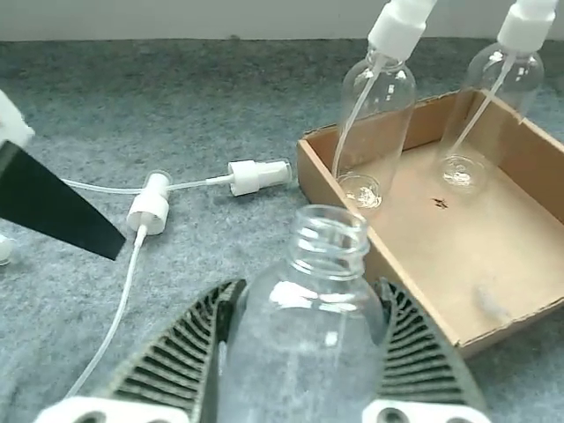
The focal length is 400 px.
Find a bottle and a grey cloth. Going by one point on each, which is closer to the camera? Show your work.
Bottle: pixel (506, 70), depth ≈ 22.5 cm
Grey cloth: pixel (118, 110), depth ≈ 34.2 cm
Compare the depths: 22.5 < 34.2
Closer: bottle
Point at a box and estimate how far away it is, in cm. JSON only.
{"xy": [480, 259], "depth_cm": 24.9}
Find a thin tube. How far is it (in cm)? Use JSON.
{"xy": [382, 59], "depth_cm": 19.9}
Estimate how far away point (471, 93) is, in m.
0.245
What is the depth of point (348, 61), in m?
0.402
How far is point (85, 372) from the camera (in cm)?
20.0
